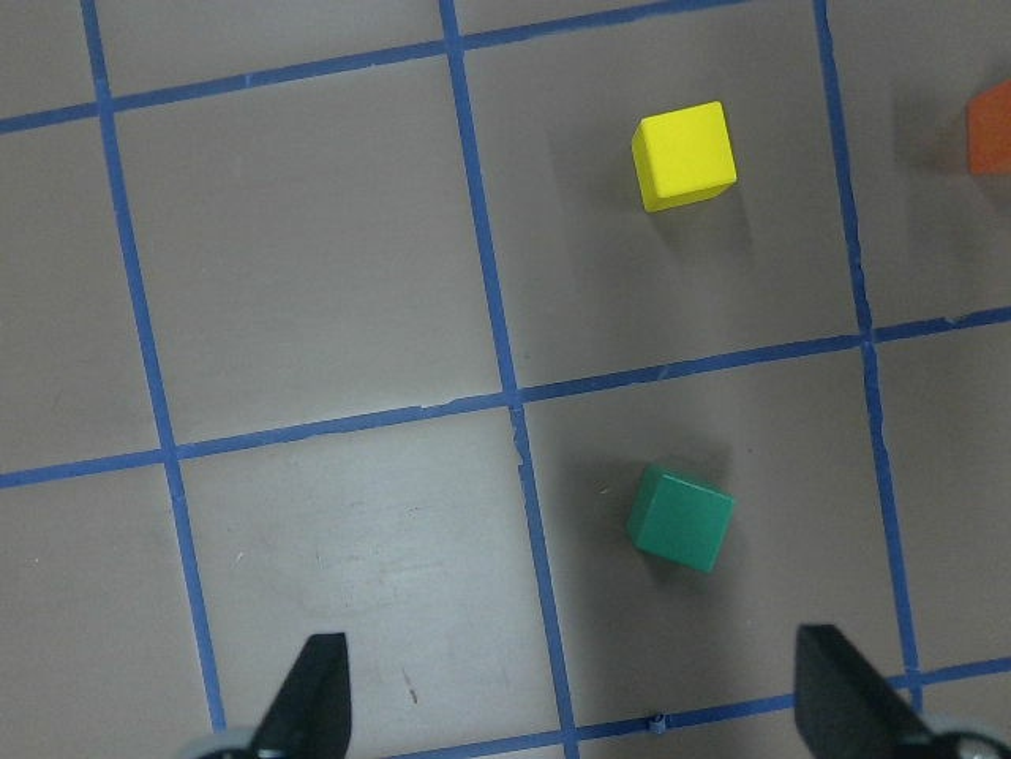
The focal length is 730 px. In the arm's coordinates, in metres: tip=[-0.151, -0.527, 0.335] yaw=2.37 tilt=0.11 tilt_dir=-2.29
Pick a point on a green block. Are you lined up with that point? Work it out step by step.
Green block: at (684, 517)
Going straight down, the gripper lands at: (535, 467)
Error right in the image ≈ 0.089 m
Error up in the image ≈ -0.026 m
Image right, in the arm's axes = (cos(yaw), sin(yaw)) = (cos(2.37), sin(2.37)) = (-0.717, 0.697)
Image up, in the arm's axes = (-sin(yaw), cos(yaw)) = (-0.697, -0.717)
Move = error right · image right + error up · image up = 0.089 · (-0.717, 0.697) + (-0.026) · (-0.697, -0.717) = (-0.046, 0.081) m
Goal = tip + move = (-0.151, -0.527) + (-0.046, 0.081) = (-0.197, -0.446) m
Distance to move = √((-0.046)² + 0.081²) = 0.093 m
Lined up (within 0.02 m)? 0.093 ≥ 0.02, so no
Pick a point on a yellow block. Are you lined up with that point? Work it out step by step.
Yellow block: at (684, 154)
Going straight down, the gripper lands at: (535, 467)
Error right in the image ≈ 0.092 m
Error up in the image ≈ 0.194 m
Image right, in the arm's axes = (cos(yaw), sin(yaw)) = (cos(2.37), sin(2.37)) = (-0.717, 0.697)
Image up, in the arm's axes = (-sin(yaw), cos(yaw)) = (-0.697, -0.717)
Move = error right · image right + error up · image up = 0.092 · (-0.717, 0.697) + 0.194 · (-0.697, -0.717) = (-0.201, -0.075) m
Goal = tip + move = (-0.151, -0.527) + (-0.201, -0.075) = (-0.352, -0.602) m
Distance to move = √((-0.201)² + (-0.075)²) = 0.215 m
Lined up (within 0.02 m)? 0.215 ≥ 0.02, so no
